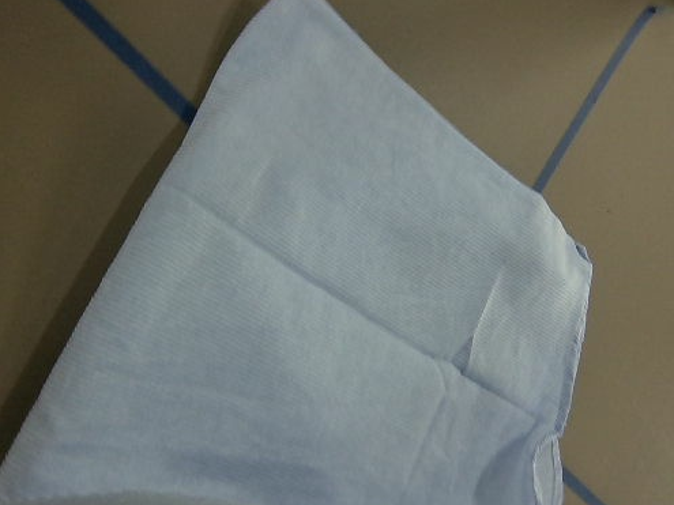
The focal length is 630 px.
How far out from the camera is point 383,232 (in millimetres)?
355

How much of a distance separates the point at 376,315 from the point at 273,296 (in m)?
0.07

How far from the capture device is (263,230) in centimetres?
31.2

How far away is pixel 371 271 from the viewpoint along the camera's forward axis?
1.153 ft

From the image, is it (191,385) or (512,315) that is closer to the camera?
(191,385)

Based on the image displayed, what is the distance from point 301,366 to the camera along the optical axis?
0.32 m

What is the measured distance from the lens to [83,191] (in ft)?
0.90

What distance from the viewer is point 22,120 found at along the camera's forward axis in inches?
10.31

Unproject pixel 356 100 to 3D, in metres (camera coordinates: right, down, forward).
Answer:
(0.010, -0.083, 0.344)

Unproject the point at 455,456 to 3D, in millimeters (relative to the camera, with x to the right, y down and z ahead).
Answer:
(72, 124, 390)

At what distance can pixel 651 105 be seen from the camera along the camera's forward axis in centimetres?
52.8

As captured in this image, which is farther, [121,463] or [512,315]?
[512,315]

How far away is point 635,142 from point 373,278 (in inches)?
11.63

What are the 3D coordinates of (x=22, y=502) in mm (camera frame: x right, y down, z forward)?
(-125, 100, 251)

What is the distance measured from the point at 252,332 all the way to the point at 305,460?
0.07 meters

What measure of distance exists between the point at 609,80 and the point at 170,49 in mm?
356

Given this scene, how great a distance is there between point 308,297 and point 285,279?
0.02 metres

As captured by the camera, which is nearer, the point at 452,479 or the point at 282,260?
the point at 282,260

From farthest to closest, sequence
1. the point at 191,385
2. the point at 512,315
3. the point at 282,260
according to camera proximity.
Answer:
the point at 512,315 → the point at 282,260 → the point at 191,385

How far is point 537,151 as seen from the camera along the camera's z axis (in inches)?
17.85

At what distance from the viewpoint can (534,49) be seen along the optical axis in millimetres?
448

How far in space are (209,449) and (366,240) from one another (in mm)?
136

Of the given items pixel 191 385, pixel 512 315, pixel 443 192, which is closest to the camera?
pixel 191 385
